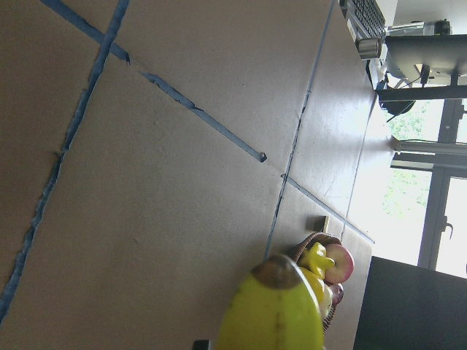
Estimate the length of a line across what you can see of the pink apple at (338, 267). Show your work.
True span: about 8.0 cm
Edges: (338, 283), (340, 245)
Apparent span = sqrt((340 - 338)^2 + (283 - 245)^2) = 38 px
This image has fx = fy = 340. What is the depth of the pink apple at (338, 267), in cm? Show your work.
Distance = focal length * true span / apparent span = 340 * 8.0 / 38 = 71.6 cm
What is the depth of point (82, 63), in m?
0.29
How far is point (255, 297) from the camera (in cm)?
19.7
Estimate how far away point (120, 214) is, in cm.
33.9
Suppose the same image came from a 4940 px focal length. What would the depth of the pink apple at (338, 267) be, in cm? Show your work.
Distance = focal length * true span / apparent span = 4940 * 8.0 / 38 = 1040.0 cm
